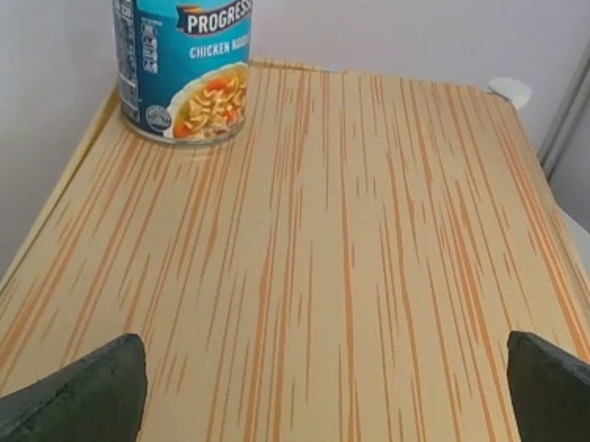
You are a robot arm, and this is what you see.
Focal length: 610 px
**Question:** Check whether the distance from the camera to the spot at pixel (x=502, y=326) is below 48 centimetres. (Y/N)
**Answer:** Y

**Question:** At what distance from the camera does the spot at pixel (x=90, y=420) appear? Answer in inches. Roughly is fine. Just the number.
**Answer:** 5

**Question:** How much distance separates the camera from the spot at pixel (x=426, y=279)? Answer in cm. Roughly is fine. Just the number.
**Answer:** 32

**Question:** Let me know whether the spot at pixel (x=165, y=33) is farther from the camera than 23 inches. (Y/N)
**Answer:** N

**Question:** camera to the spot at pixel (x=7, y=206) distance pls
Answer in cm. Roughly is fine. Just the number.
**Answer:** 61

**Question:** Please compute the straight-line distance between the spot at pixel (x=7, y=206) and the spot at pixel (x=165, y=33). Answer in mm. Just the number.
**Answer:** 333

